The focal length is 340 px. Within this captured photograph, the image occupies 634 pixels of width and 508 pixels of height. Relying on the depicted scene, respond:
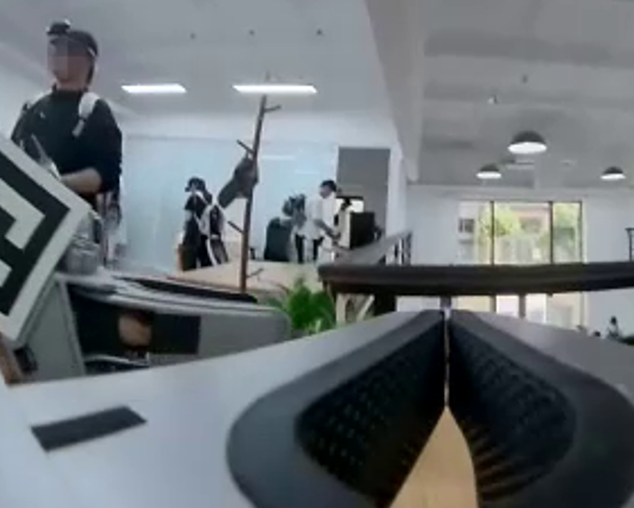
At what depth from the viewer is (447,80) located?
179.34 inches

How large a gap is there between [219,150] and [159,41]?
2093 millimetres

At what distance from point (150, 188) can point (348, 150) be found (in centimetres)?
392.7

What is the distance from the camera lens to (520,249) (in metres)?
6.057

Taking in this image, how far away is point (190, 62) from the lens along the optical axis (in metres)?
5.664

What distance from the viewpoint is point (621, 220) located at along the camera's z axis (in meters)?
4.919

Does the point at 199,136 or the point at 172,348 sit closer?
the point at 172,348

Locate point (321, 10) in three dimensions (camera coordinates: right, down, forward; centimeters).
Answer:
(-14.0, -289.1, 356.3)

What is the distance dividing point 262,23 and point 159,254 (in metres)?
4.495

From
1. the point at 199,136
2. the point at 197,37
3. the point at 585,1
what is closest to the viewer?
the point at 585,1

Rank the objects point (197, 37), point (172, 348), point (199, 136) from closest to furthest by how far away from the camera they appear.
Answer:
point (172, 348) < point (197, 37) < point (199, 136)

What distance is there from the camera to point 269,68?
5.540 meters

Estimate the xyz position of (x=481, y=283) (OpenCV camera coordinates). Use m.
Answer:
(0.407, 0.093, 0.824)

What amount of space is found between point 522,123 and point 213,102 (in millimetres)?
5856

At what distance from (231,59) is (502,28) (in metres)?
4.412

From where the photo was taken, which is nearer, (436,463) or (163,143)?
(436,463)

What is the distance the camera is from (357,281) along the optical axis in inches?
34.94

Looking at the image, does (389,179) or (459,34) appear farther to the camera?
(389,179)

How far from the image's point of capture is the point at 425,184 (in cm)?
668.0

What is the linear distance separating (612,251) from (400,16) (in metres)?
6.646

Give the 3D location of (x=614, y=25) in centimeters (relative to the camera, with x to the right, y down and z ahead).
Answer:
(336.2, -254.7, 231.6)

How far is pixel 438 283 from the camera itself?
33.51 inches

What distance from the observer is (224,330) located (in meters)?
0.171
